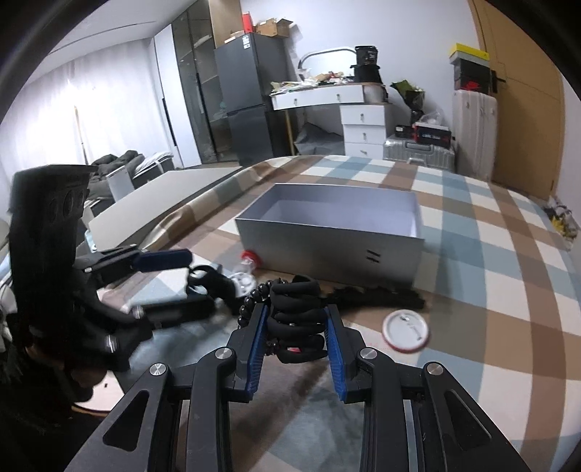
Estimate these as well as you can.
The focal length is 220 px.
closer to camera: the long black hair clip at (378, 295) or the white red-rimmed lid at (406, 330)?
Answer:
The white red-rimmed lid
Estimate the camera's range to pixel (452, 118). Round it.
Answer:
49 in
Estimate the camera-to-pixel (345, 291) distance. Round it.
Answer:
8 in
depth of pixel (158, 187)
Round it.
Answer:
21 in
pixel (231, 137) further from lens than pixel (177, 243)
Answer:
Yes
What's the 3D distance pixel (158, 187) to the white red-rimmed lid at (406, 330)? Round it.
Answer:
26 in
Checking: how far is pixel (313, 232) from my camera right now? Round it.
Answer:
8 in
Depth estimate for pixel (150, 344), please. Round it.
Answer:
7 in
